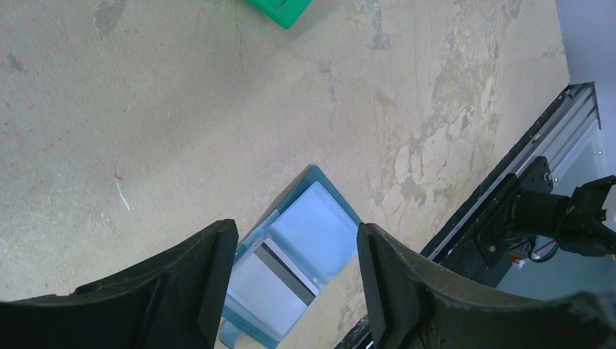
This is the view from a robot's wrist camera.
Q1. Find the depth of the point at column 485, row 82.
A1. The depth is 42.6 centimeters.

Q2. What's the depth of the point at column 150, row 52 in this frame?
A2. It's 23.1 centimeters away.

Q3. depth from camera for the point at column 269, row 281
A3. The depth is 28.6 centimeters.

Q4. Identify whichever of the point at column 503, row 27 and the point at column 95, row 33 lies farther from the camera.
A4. The point at column 503, row 27 is further away.

